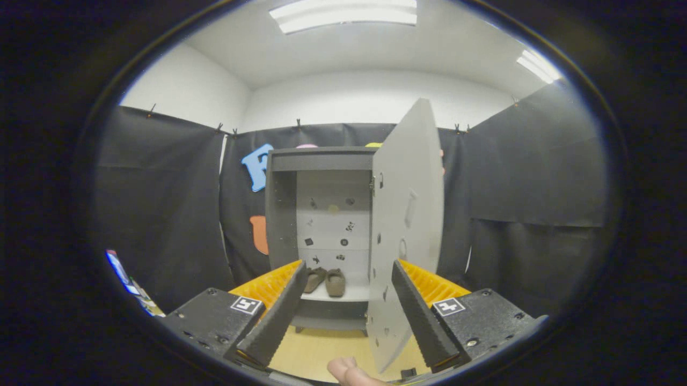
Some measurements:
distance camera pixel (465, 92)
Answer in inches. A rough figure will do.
47 inches
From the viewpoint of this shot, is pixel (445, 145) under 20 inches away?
no
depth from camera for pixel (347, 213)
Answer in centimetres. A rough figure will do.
75 centimetres
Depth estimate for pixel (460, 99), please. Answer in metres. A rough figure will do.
1.19 metres
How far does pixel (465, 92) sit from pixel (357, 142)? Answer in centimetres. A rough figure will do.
145 centimetres
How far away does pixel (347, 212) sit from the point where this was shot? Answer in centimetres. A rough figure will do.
75 centimetres
